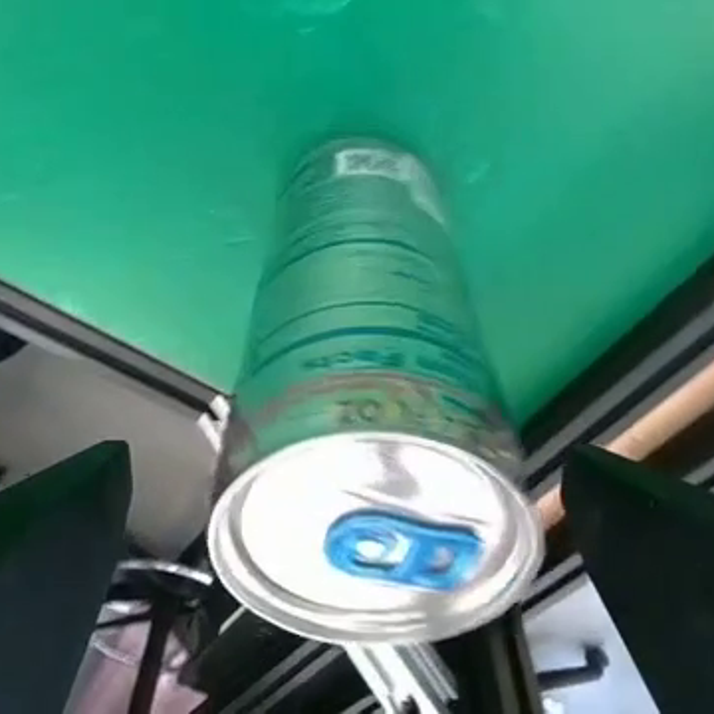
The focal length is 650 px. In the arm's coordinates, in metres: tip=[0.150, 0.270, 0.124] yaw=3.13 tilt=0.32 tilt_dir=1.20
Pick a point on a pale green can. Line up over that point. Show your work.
Pale green can: pixel (373, 357)
Going straight down, the gripper lands at: (349, 469)
Gap right in the image ≈ 0.003 m
Gap up in the image ≈ 0.021 m
Image right, in the arm's axes = (cos(yaw), sin(yaw)) = (cos(3.13), sin(3.13)) = (-1.000, 0.012)
Image up, in the arm's axes = (-sin(yaw), cos(yaw)) = (-0.012, -1.000)
Move = gap right × image right + gap up × image up = 0.003 × (-1.000, 0.012) + 0.021 × (-0.012, -1.000) = (-0.003, -0.021) m
Target = tip + move = (0.150, 0.270) + (-0.003, -0.021) = (0.147, 0.249) m
Length of the move = √((-0.003)² + (-0.021)²) = 0.021 m
Lined up to begin with (within 0.02 m)? 0.021 ≥ 0.02, so no
